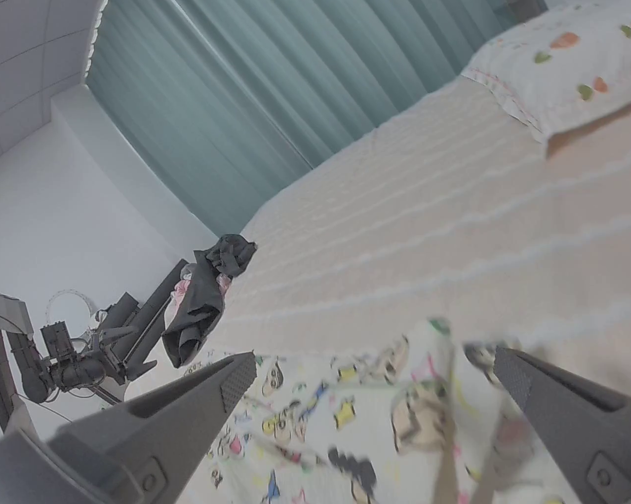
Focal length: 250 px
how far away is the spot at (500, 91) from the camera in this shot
38.7 centimetres

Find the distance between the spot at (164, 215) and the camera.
260.7 centimetres

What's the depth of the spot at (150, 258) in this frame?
248.8 centimetres

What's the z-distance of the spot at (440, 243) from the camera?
27.8 centimetres

